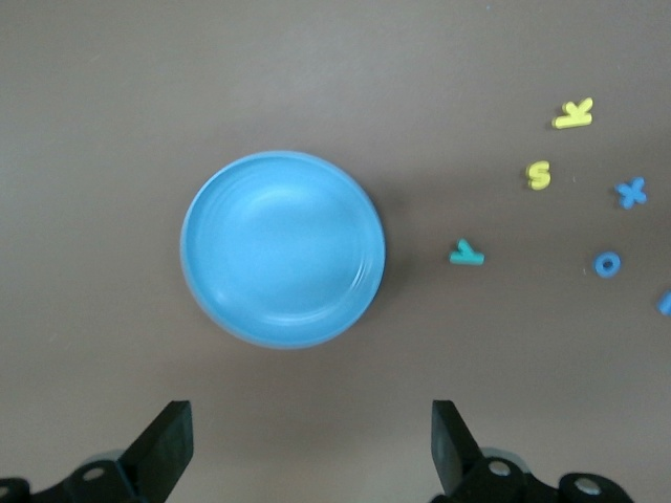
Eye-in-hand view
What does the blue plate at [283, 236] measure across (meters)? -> 0.196 m.
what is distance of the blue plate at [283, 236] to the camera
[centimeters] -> 40.9 cm.
